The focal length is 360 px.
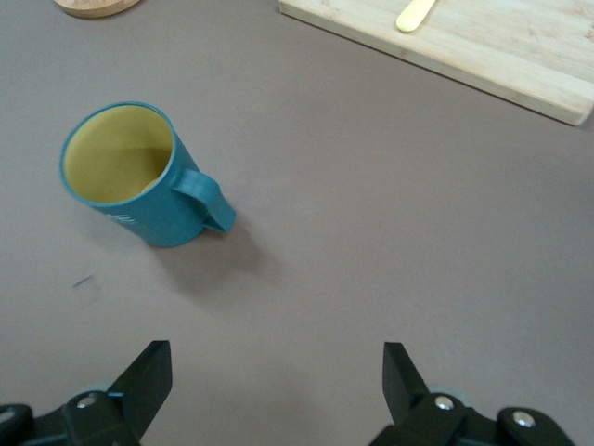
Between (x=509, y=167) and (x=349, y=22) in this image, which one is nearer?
(x=509, y=167)

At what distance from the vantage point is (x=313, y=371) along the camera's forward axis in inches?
10.69

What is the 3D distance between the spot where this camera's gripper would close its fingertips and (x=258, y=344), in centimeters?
12.3

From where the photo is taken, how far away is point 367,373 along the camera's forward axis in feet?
0.878

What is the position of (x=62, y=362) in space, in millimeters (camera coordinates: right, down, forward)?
(-192, 110, 289)

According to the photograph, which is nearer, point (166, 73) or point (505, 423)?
point (505, 423)

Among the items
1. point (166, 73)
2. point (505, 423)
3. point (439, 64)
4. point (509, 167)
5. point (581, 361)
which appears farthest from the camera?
point (166, 73)

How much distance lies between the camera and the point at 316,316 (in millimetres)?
286

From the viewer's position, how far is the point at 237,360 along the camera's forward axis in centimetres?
27.9

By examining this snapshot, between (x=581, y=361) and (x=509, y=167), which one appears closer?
(x=581, y=361)

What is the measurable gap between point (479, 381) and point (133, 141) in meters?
0.321

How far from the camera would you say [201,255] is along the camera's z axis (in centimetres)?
31.3

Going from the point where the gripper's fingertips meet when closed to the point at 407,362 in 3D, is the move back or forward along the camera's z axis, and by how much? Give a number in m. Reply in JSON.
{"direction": "back", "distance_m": 0.033}

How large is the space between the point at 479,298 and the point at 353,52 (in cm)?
27.5

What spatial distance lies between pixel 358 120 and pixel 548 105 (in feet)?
0.564

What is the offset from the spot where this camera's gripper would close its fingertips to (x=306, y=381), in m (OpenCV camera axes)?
(0.015, 0.054, 0.105)

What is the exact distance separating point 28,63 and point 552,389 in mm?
604

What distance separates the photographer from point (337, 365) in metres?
0.272

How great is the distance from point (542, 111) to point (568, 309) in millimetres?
183

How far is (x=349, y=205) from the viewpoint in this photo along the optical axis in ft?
1.043

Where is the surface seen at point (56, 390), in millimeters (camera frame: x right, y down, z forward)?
(-192, 129, 281)

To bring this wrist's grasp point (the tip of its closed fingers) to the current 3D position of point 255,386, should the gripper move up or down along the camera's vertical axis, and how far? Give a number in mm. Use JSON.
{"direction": "down", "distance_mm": 58}

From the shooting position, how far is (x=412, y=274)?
0.956 ft

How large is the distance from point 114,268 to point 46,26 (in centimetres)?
33.6

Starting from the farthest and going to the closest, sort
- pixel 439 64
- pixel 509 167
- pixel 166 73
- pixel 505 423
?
pixel 166 73, pixel 439 64, pixel 509 167, pixel 505 423

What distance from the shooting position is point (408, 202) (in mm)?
315

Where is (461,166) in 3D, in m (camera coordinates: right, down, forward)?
(0.146, -0.054, 0.323)
